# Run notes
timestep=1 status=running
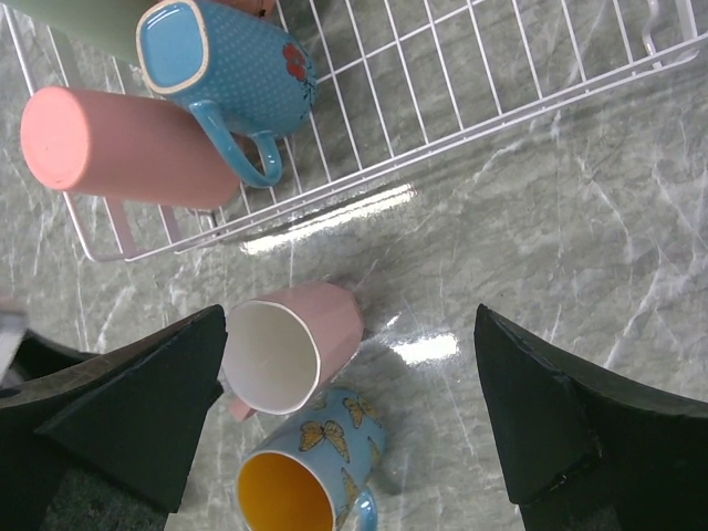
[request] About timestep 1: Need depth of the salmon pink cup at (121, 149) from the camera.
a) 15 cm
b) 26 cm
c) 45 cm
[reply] b) 26 cm
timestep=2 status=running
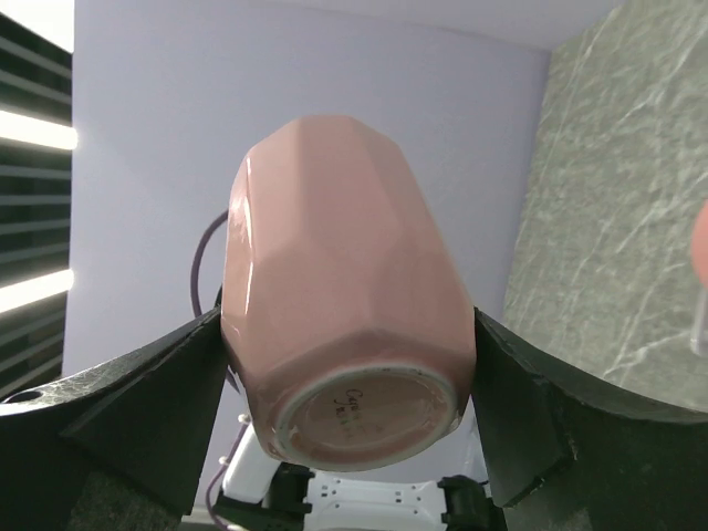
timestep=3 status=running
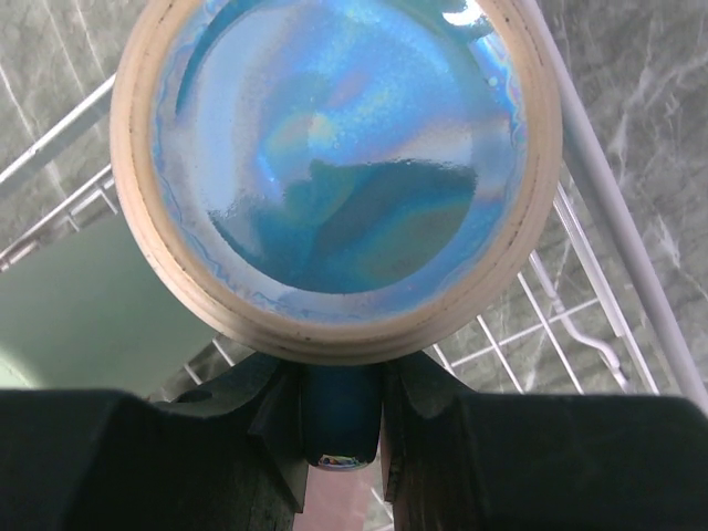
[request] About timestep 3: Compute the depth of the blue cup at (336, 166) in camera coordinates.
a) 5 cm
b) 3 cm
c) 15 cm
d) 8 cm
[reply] d) 8 cm
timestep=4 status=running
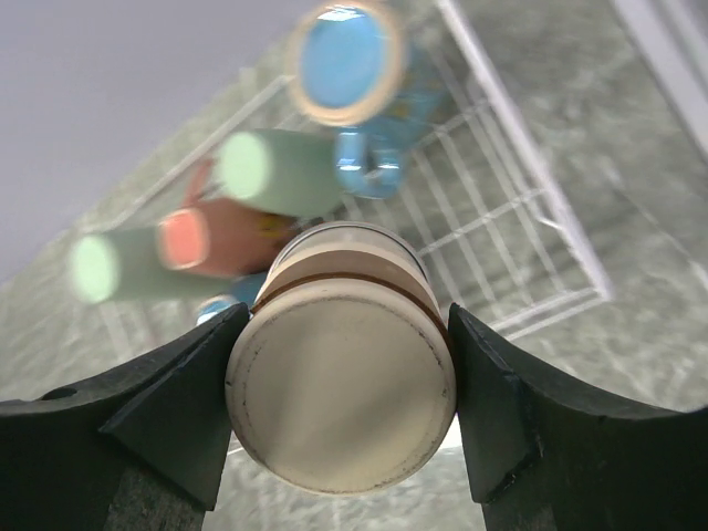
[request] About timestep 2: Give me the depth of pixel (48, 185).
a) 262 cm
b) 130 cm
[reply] a) 262 cm
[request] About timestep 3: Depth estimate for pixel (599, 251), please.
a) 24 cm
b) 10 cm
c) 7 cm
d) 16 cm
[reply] a) 24 cm
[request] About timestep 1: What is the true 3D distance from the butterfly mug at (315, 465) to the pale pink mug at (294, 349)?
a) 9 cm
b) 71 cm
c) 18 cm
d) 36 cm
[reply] a) 9 cm
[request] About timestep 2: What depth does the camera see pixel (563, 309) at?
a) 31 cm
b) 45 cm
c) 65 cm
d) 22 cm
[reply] c) 65 cm
